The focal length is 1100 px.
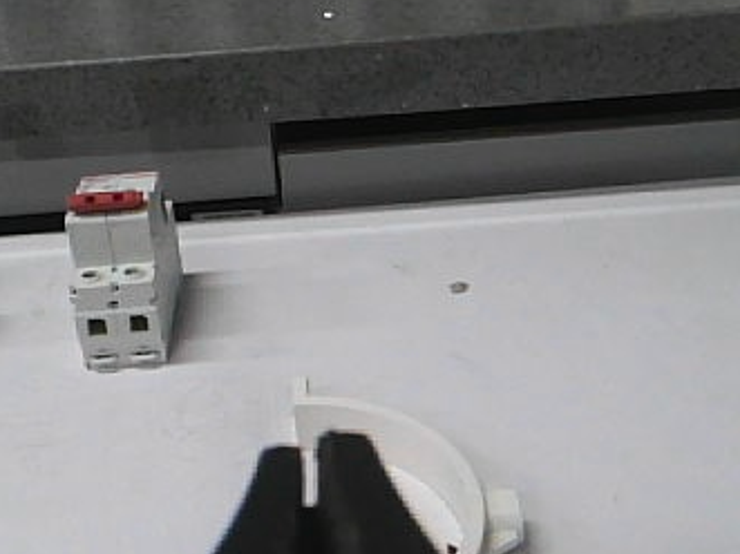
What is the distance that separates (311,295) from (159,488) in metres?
0.141

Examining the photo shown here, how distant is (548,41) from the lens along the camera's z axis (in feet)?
1.792

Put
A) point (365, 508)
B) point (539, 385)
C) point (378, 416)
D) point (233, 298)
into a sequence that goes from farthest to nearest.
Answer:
1. point (233, 298)
2. point (539, 385)
3. point (378, 416)
4. point (365, 508)

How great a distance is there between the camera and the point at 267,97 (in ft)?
1.812

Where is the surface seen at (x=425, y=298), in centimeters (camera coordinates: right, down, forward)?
(2.6, 1.0, 51.3)

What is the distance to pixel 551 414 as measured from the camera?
43.3 cm

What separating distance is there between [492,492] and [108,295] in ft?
0.594

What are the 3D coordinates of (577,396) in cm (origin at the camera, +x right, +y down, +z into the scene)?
(8.1, 4.7, 44.2)

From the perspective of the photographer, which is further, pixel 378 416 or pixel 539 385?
pixel 539 385

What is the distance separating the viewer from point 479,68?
0.551 m

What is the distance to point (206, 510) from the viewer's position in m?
0.396

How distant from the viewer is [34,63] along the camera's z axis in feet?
1.766

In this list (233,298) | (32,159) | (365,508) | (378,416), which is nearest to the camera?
(365,508)

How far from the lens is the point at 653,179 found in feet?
1.974

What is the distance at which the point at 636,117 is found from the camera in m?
0.592

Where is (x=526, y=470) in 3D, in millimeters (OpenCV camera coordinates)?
(56, 69, 405)

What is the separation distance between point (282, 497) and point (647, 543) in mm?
297

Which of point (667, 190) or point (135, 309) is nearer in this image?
point (135, 309)

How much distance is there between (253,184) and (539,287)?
0.166 metres

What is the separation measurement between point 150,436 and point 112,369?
0.052m

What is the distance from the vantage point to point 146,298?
45.7 cm

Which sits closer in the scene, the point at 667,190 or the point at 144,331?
the point at 144,331

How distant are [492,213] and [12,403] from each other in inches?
10.36
